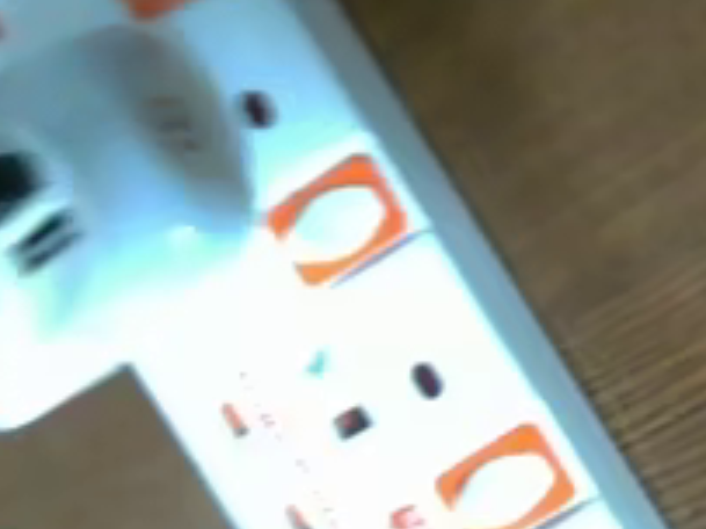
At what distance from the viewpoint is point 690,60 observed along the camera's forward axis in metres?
0.184

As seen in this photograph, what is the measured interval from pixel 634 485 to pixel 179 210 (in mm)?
96

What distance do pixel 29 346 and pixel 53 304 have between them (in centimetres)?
1.1

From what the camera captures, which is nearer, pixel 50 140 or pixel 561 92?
pixel 50 140

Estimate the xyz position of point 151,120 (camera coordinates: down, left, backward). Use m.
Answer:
(-0.022, 0.029, -0.173)

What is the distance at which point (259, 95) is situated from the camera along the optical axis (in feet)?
0.641

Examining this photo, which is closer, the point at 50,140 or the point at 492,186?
the point at 50,140

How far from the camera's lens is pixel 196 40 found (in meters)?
0.196

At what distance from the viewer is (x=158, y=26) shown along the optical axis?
0.649 ft

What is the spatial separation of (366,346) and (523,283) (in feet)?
0.107

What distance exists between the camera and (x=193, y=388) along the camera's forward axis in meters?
0.217

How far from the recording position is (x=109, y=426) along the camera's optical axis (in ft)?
0.868

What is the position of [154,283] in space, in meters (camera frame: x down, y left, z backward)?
(0.003, 0.030, -0.181)

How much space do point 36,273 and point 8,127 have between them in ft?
0.074

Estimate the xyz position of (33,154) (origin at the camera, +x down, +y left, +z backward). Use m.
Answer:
(-0.016, 0.046, -0.173)

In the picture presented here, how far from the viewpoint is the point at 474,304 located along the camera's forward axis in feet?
0.632

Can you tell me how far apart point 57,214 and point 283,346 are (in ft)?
0.160

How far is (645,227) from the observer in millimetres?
195

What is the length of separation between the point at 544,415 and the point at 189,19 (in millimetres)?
91

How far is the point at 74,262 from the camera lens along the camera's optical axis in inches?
6.95
